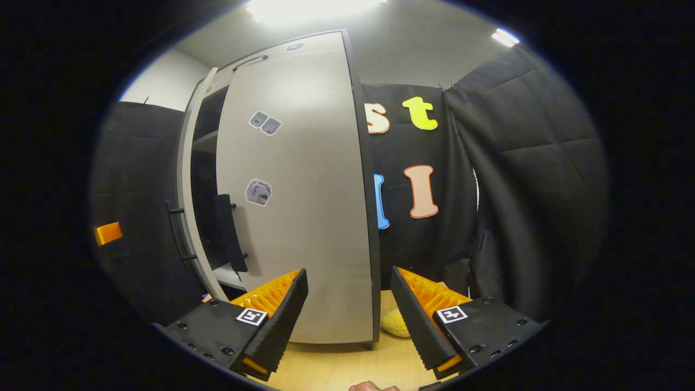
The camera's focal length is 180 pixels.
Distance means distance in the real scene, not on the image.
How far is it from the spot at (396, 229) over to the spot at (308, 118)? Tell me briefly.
Straight line: 79.3 centimeters.
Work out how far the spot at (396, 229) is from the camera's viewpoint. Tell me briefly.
About 89.2 centimeters from the camera.
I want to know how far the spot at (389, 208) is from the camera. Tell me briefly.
Depth: 88.6 centimeters.
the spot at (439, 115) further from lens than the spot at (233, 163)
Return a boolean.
true
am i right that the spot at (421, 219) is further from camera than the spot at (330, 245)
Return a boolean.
true
